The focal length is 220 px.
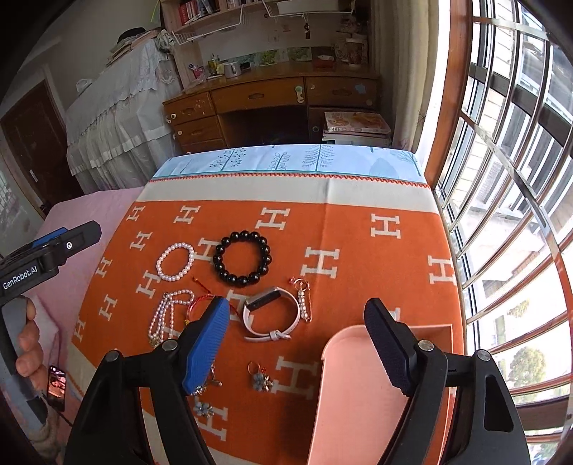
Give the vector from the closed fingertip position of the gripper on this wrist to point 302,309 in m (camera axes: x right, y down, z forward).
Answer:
(0.007, 0.037, 0.119)

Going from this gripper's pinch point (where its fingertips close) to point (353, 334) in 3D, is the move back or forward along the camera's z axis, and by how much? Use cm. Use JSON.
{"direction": "forward", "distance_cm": 7.9}

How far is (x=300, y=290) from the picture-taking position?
26.2 centimetres

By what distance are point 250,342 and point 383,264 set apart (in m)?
0.195

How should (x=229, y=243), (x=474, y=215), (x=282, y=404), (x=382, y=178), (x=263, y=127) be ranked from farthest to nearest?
(x=263, y=127) > (x=474, y=215) > (x=382, y=178) > (x=229, y=243) > (x=282, y=404)

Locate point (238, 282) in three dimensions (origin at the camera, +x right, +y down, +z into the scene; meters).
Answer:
(-0.074, 0.046, 0.275)

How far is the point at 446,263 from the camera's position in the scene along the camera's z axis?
260mm

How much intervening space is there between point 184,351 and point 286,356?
0.589 feet

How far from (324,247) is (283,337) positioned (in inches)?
5.29

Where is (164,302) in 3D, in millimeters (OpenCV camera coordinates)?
(-193, 83, 273)

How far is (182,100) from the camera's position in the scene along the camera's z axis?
90.5 cm

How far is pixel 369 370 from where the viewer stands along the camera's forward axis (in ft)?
0.654

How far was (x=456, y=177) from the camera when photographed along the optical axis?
2.004 feet

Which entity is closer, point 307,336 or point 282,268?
point 307,336

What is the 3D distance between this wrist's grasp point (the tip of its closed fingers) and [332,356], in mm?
119

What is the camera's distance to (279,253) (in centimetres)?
30.3

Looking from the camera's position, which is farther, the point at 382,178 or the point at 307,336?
the point at 382,178

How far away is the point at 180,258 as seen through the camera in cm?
31.9

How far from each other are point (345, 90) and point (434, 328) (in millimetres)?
1011

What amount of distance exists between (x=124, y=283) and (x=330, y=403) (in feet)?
1.245

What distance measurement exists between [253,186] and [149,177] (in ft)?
4.485

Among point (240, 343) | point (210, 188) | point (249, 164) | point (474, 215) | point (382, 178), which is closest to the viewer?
point (240, 343)

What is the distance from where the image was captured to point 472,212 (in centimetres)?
83.2

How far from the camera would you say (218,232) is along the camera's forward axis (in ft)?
1.114

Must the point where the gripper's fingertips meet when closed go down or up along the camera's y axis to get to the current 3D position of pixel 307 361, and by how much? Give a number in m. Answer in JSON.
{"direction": "down", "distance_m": 0.090}

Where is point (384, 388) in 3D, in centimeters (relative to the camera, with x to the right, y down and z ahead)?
(9.5, 15.3, 18.6)

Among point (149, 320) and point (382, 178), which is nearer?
point (149, 320)
